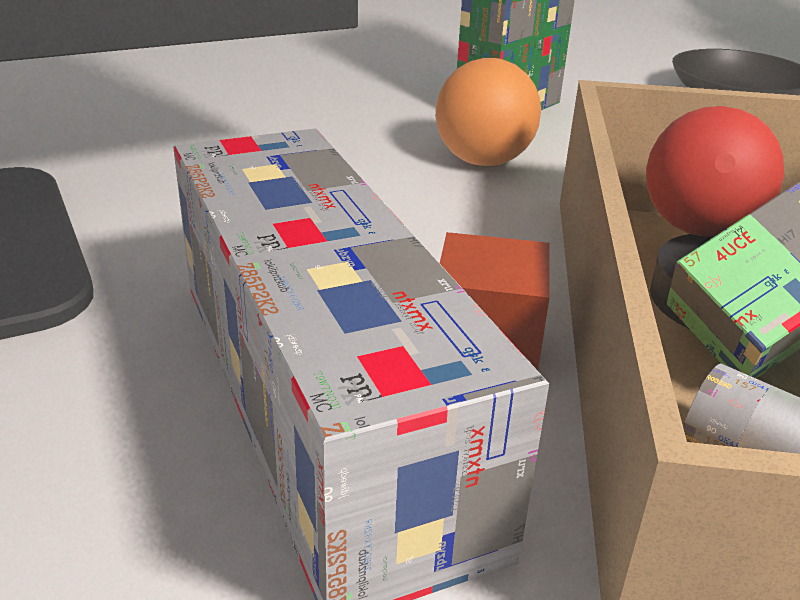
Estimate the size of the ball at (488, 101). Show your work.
Real span: about 6.4 cm
Edge pixels: (488, 58), (488, 165)
Span in the image = 165 - 58 = 107 px
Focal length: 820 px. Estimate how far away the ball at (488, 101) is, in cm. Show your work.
Distance from the camera = focal length * real span / span in the image = 820 * 6.4 / 107 = 49.0 cm
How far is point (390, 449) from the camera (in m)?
0.21
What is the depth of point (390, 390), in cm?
22.0
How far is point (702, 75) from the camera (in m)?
0.69
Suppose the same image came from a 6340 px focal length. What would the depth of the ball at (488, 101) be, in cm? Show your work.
Distance from the camera = focal length * real span / span in the image = 6340 * 6.4 / 107 = 379.2 cm
